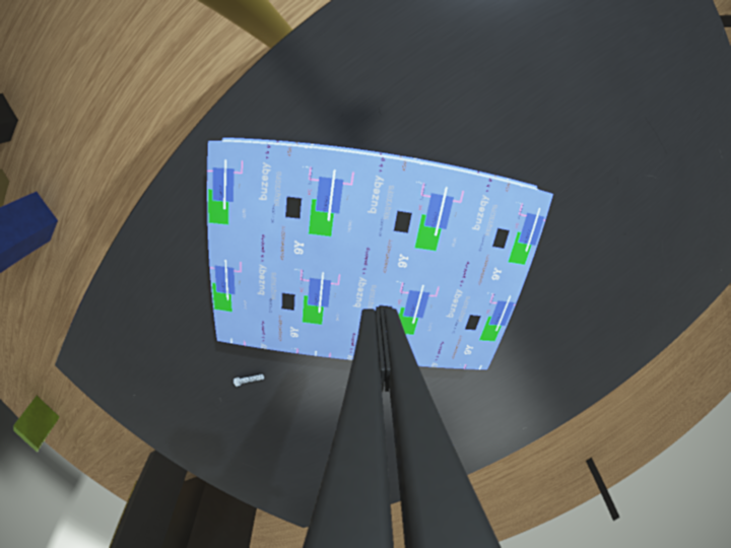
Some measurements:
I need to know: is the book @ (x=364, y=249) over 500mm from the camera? No
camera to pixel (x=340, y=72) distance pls It's about 195mm away.
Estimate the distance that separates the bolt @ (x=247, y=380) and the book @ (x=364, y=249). roughly 190mm
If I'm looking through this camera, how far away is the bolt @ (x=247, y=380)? Maybe 309mm.
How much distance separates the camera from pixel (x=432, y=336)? 260mm from the camera.
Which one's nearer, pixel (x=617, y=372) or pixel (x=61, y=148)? Pixel (x=617, y=372) is nearer.
